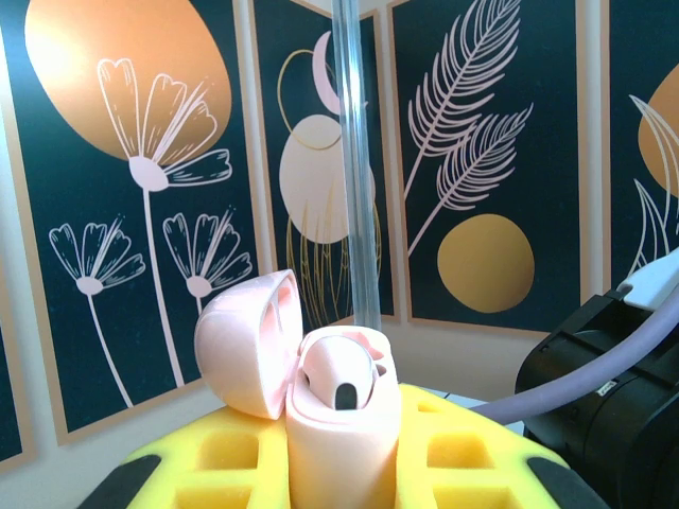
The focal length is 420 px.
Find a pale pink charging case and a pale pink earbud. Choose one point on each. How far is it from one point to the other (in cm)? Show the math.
Pale pink charging case: pixel (250, 347), depth ~ 6.7 cm
Pale pink earbud: pixel (341, 370), depth ~ 7.0 cm
Offset in the image plane ~ 1.5 cm
Depth offset = 7.0 - 6.7 = 0.3 cm
Total distance = sqrt(offset in the image plane**2 + depth offset**2) = sqrt(1.5**2 + 0.3**2) = 1.5 cm
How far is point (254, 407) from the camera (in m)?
0.070
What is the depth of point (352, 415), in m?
0.066
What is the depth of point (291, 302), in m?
0.093
